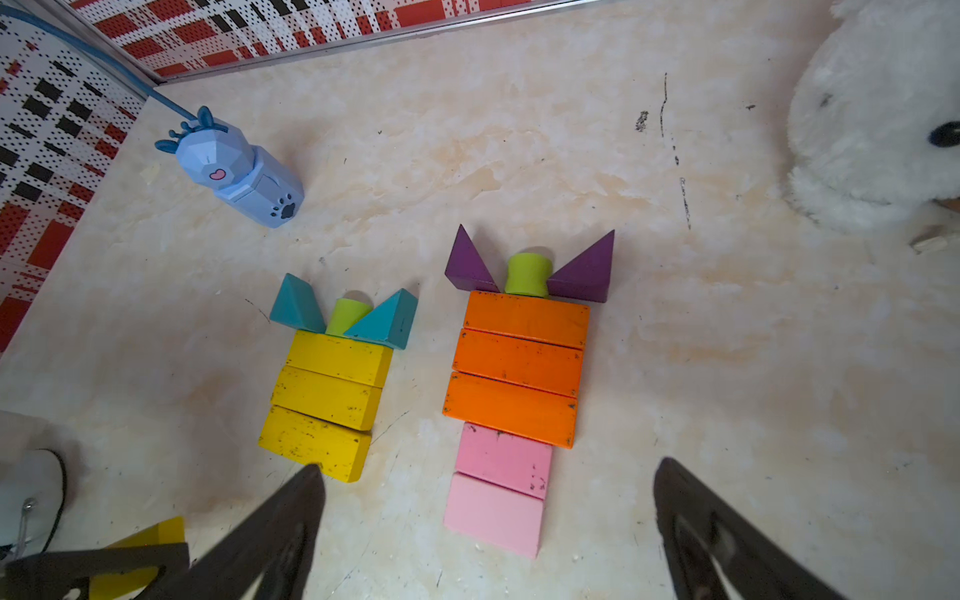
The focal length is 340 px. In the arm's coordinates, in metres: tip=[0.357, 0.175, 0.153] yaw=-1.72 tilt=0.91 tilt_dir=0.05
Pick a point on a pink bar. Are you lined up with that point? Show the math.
Pink bar: pixel (504, 459)
Where the gripper would land if lowered vertically: (534, 473)
Offset right in the picture ≈ -0.018 m
Offset up in the picture ≈ 0.007 m
Picture right, in the arm's axes = (cos(yaw), sin(yaw)) = (cos(-1.72), sin(-1.72)) = (-0.149, -0.989)
Picture up, in the arm's axes = (-sin(yaw), cos(yaw)) = (0.989, -0.149)
Move = offset right * picture right + offset up * picture up = -0.018 * (-0.149, -0.989) + 0.007 * (0.989, -0.149) = (0.010, 0.017) m
New position = tip + move = (0.357, 0.175) + (0.010, 0.017) = (0.367, 0.192) m
Distance to move = sqrt(0.010^2 + 0.017^2) = 0.01972 m
Lined up (within 0.02 m)? 0.01972 < 0.02, so yes
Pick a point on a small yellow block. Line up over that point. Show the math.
Small yellow block: pixel (338, 357)
Where the gripper would land if lowered vertically: (534, 473)
Offset right in the picture ≈ -0.152 m
Offset up in the picture ≈ 0.076 m
Picture right, in the arm's axes = (cos(yaw), sin(yaw)) = (cos(-1.72), sin(-1.72)) = (-0.149, -0.989)
Picture up, in the arm's axes = (-sin(yaw), cos(yaw)) = (0.989, -0.149)
Move = offset right * picture right + offset up * picture up = -0.152 * (-0.149, -0.989) + 0.076 * (0.989, -0.149) = (0.098, 0.139) m
New position = tip + move = (0.357, 0.175) + (0.098, 0.139) = (0.455, 0.314) m
Distance to move = sqrt(0.098^2 + 0.139^2) = 0.170 m
Lined up to begin with (within 0.02 m)? 0.170 >= 0.02, so no
